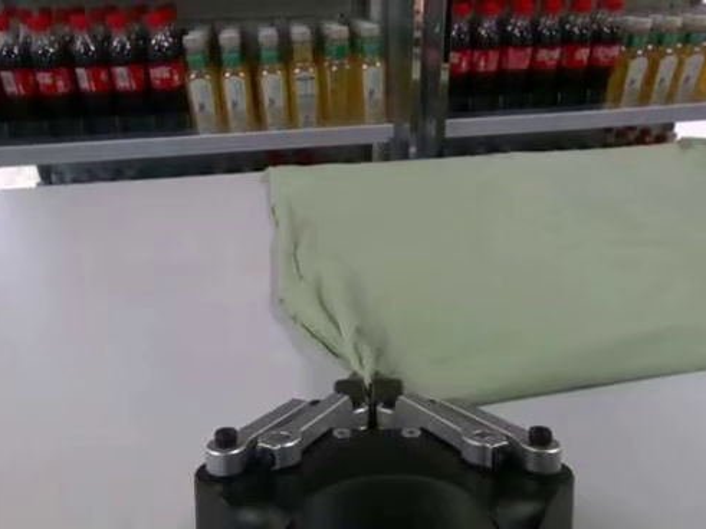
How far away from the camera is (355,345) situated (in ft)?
0.87

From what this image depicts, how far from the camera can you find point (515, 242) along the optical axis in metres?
0.39

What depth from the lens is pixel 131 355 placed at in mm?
263

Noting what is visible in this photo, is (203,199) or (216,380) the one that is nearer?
(216,380)

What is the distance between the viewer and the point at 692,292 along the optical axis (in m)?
0.32

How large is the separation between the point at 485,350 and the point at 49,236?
0.36m

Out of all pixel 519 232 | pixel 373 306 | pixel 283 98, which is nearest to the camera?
pixel 373 306

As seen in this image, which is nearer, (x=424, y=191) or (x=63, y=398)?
(x=63, y=398)

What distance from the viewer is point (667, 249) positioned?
37.2 cm

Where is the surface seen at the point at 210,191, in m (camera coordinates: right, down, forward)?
(-0.145, -0.074, 0.479)

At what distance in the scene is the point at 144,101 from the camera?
3.186 ft

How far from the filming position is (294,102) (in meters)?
1.02

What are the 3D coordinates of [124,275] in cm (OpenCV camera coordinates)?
(-16.7, 0.8, 34.0)

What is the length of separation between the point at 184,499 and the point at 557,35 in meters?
1.18

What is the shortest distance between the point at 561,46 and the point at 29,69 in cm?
111.8

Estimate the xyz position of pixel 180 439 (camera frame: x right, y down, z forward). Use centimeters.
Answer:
(-7.9, 8.0, 21.3)

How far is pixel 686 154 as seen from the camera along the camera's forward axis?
561 mm

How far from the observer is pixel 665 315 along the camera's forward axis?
0.30 meters

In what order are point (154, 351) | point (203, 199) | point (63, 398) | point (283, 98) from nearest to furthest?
point (63, 398), point (154, 351), point (203, 199), point (283, 98)

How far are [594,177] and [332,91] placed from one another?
0.67 metres

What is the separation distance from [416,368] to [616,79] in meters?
1.16

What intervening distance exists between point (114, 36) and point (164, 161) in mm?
372

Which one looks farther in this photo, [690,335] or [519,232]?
[519,232]
